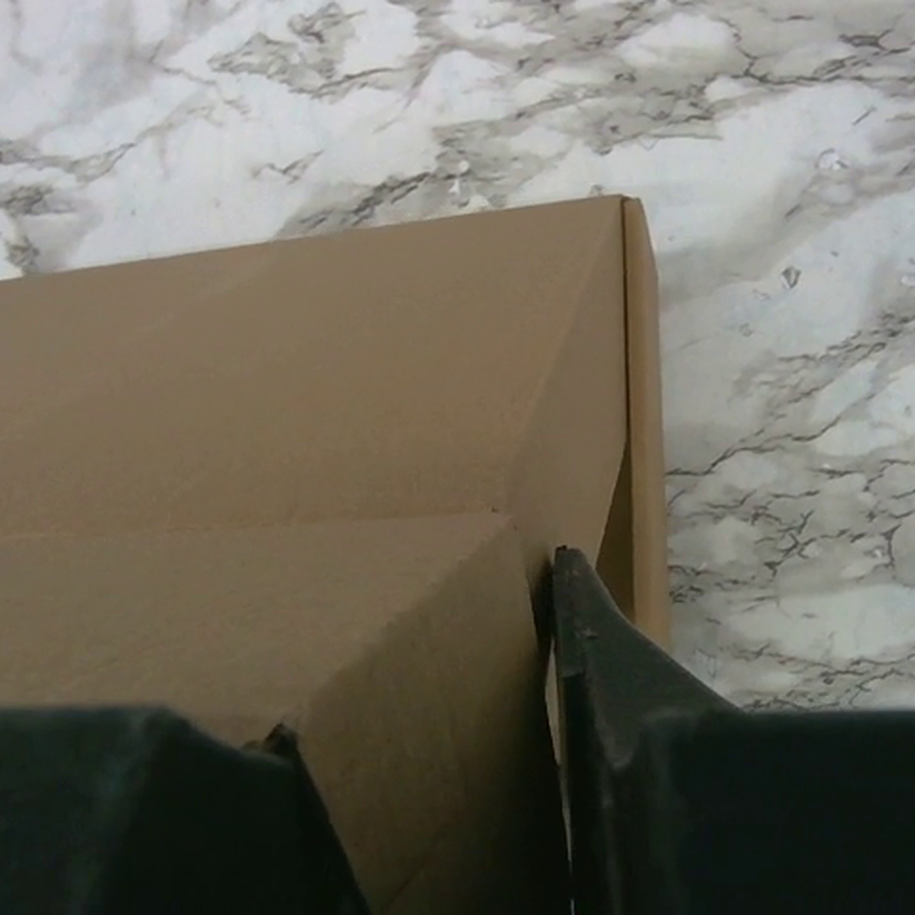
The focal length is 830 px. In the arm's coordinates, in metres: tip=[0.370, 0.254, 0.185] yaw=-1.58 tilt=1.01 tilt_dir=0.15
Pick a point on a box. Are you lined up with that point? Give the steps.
Box: at (374, 386)
Where the gripper would land, going straight down: (627, 564)
Error right in the picture ~ -0.038 m
Error up in the picture ~ 0.039 m
Picture right, in the arm's axes = (cos(yaw), sin(yaw)) = (cos(-1.58), sin(-1.58)) = (-0.009, -1.000)
Picture up, in the arm's axes = (-sin(yaw), cos(yaw)) = (1.000, -0.009)
Move = error right * picture right + error up * picture up = -0.038 * (-0.009, -1.000) + 0.039 * (1.000, -0.009) = (0.039, 0.038) m
Target = tip + move = (0.370, 0.254) + (0.039, 0.038) = (0.409, 0.292) m
Distance to move = sqrt(0.039**2 + 0.038**2) = 0.054 m
Lined up (within 0.02 m)? 0.054 >= 0.02, so no
